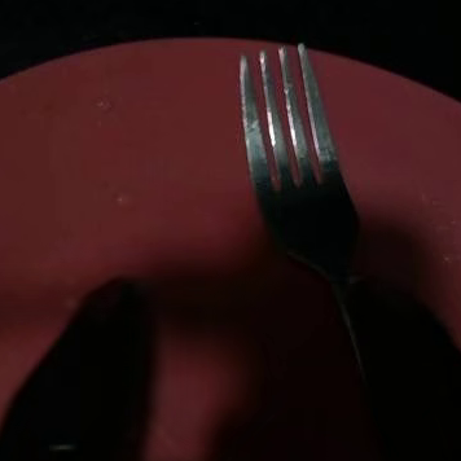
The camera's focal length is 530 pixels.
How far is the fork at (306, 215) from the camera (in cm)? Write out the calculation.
Actual size: about 1.8 cm
Edge pixels: (268, 227), (351, 202)
Size in pixels = sqrt((351 - 268)^2 + (227 - 202)^2) = 87 px
Depth = focal length * actual size / size in pixels = 530 * 1.8 / 87 = 11.0 cm
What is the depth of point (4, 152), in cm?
10.9
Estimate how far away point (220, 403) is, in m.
0.095
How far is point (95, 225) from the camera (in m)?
0.109
